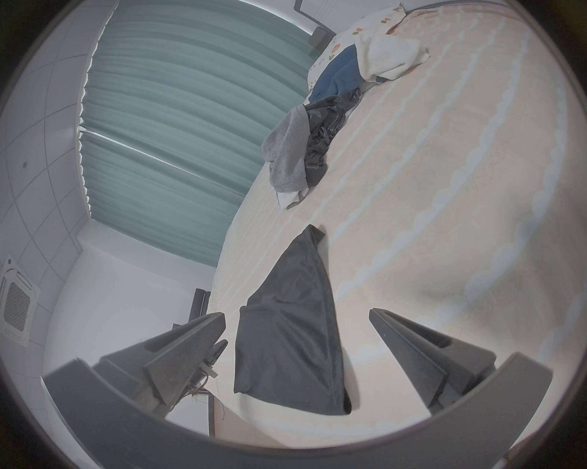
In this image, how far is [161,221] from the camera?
1856 mm

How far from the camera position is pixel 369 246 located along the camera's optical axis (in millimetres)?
175

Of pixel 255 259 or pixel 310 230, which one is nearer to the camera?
pixel 310 230

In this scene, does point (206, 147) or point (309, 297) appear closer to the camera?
point (309, 297)

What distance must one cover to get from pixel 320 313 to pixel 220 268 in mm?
1111

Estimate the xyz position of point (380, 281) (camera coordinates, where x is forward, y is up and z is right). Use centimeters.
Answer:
(14.7, -4.8, 9.0)

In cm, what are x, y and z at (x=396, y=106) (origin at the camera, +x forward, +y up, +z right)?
(19.1, 21.8, 17.5)

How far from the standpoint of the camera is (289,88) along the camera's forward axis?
1.06 metres

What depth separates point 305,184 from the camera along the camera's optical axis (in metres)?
0.33

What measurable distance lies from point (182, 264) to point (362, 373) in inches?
116.76

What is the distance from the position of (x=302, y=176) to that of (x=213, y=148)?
4.922ft

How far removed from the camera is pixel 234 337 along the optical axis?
43.7 centimetres

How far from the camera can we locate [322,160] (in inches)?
13.33

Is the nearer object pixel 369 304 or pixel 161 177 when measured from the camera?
pixel 369 304

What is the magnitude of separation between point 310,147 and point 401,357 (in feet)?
1.26

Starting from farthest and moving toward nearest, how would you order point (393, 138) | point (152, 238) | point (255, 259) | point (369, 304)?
1. point (152, 238)
2. point (255, 259)
3. point (393, 138)
4. point (369, 304)

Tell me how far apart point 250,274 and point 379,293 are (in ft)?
1.41

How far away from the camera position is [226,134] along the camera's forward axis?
128.1 cm

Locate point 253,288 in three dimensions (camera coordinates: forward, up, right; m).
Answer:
(0.433, -0.153, -0.112)

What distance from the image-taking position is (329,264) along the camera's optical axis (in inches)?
8.70

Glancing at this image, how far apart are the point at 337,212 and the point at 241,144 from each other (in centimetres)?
151.5

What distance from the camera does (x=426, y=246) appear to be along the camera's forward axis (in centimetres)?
11.8

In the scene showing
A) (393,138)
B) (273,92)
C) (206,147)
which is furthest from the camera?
(206,147)
